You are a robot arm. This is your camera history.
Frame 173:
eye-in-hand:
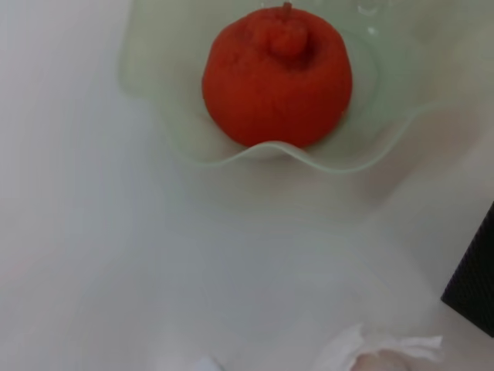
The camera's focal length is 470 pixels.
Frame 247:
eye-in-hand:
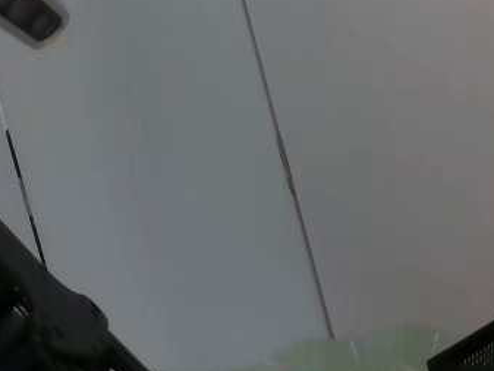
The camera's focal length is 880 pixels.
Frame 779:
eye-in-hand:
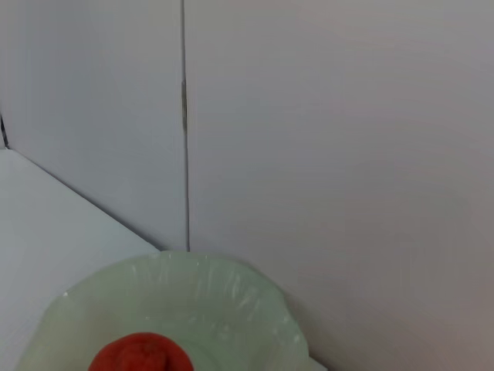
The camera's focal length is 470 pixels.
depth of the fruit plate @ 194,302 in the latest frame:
0.45 m
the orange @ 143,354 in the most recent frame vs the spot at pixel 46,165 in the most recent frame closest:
The orange @ 143,354 in the most recent frame
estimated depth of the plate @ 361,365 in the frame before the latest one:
0.66 m
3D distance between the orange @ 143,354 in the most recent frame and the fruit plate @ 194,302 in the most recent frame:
0.10 m
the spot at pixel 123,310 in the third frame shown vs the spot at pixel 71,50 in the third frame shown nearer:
The spot at pixel 123,310 in the third frame shown
